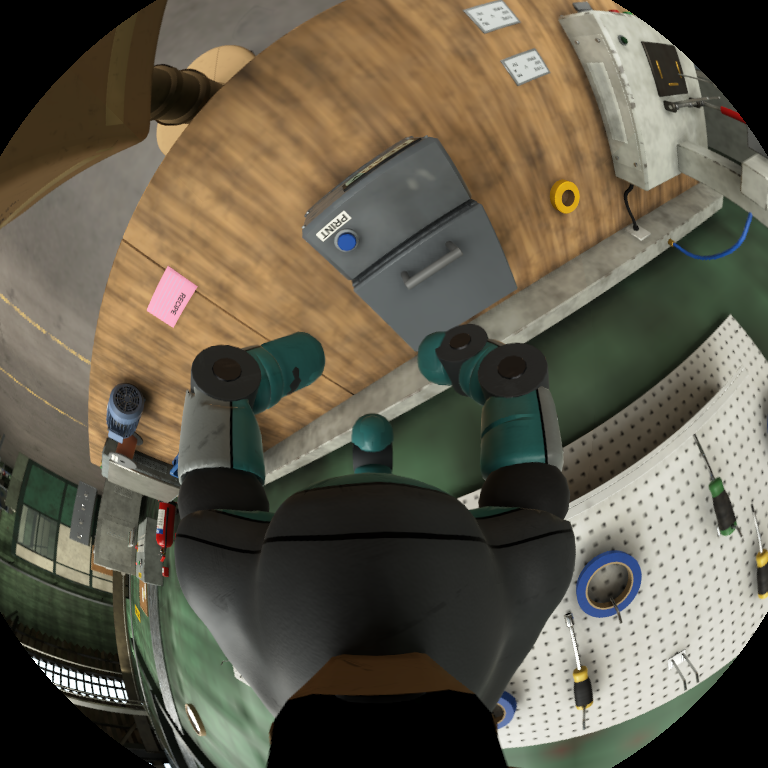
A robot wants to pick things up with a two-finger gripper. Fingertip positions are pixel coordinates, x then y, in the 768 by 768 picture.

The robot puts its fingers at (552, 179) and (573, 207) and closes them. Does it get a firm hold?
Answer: Yes

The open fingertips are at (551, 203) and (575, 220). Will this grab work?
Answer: No

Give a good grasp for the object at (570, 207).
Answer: [[556, 214], [568, 176]]

